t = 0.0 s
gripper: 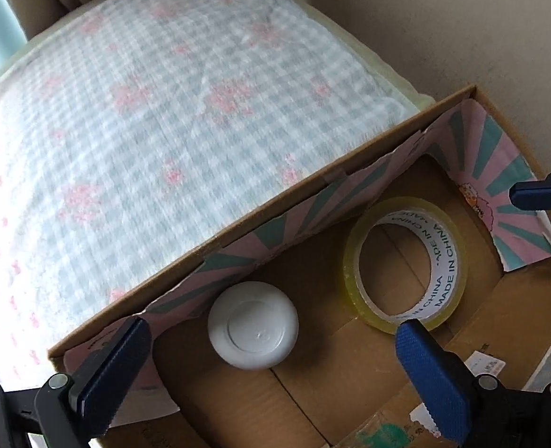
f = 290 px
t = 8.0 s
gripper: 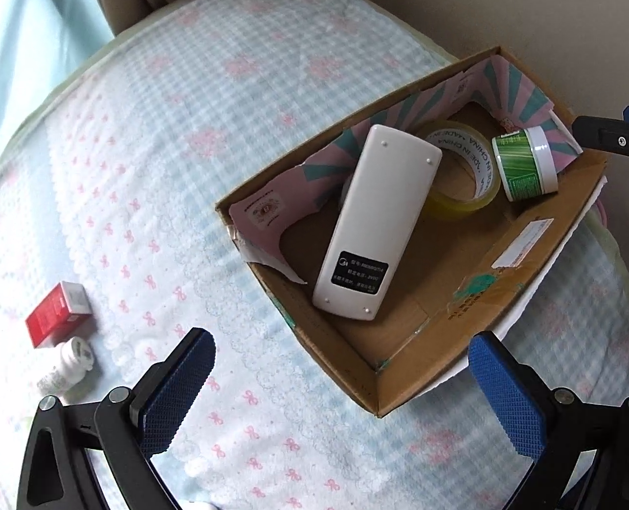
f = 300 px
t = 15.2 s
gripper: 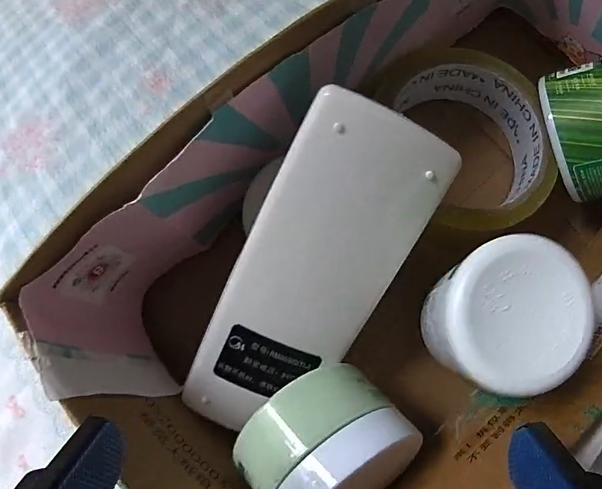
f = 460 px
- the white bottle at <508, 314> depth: 122 mm
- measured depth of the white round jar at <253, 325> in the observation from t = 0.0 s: 160 mm
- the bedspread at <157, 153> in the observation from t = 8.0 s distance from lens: 313 mm
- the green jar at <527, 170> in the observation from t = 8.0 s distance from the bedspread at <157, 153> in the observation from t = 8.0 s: 395 mm
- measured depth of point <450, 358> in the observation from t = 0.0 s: 77 mm
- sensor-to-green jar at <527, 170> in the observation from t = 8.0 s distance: 215 mm
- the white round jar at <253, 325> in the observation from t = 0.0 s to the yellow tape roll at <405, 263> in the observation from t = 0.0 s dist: 132 mm
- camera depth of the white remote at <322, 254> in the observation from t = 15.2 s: 165 mm
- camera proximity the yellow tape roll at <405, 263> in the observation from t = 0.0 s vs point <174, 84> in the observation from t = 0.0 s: The yellow tape roll at <405, 263> in the observation from t = 0.0 s
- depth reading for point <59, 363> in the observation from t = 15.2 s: 144 mm
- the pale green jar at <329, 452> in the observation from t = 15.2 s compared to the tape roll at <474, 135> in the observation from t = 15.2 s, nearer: The pale green jar
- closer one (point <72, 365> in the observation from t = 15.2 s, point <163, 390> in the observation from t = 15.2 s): Point <72, 365> in the observation from t = 15.2 s
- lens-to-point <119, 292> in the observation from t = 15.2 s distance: 198 mm
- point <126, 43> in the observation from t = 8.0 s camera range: 355 mm
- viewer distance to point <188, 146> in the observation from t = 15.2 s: 159 mm
